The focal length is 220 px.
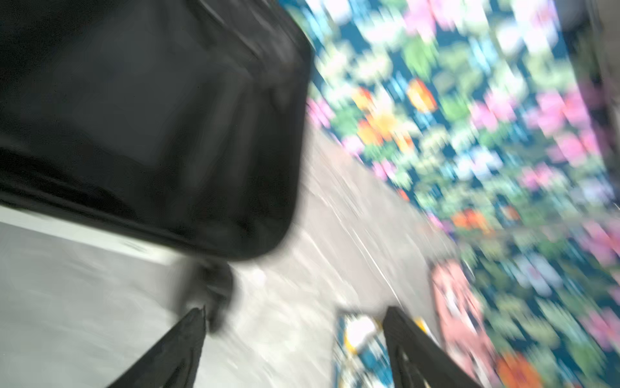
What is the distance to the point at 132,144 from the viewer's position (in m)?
0.25

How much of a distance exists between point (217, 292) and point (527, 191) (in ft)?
2.60

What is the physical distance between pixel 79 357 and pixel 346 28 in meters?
0.50

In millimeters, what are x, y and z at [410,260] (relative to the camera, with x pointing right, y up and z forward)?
(288, -153, 554)

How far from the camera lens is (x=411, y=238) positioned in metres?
0.59

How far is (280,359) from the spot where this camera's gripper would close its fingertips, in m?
0.23

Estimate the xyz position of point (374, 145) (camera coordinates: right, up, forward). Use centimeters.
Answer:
(18.7, 11.9, 53.5)

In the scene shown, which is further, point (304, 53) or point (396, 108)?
point (396, 108)

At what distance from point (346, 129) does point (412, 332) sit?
1.576 feet

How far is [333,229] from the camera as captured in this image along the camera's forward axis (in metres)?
0.41

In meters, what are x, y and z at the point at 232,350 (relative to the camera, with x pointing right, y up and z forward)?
(-0.075, -0.163, 0.246)

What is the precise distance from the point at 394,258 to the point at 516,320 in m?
0.46

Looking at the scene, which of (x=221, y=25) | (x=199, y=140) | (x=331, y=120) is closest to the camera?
(x=199, y=140)

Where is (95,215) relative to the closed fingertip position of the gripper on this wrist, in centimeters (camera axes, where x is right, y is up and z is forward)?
(-11.8, 4.1, 3.2)

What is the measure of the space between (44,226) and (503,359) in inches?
38.90

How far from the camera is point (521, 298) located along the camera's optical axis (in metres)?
0.63

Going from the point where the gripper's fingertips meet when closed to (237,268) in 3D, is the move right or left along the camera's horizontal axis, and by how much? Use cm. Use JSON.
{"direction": "left", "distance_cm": 7.8}

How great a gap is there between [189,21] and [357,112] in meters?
0.34

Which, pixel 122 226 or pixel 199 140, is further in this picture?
pixel 199 140

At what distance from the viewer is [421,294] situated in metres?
0.53

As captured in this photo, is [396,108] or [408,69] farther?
[396,108]

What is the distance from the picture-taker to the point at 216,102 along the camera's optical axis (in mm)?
333

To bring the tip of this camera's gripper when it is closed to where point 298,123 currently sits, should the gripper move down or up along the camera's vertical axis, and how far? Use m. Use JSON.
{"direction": "up", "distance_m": 0.135}

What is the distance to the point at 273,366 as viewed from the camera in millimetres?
266

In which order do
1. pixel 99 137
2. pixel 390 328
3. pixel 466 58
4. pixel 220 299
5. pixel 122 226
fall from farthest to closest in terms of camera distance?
pixel 466 58 > pixel 99 137 > pixel 220 299 > pixel 122 226 > pixel 390 328

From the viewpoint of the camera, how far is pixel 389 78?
0.41 meters

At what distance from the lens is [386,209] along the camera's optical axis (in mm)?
556
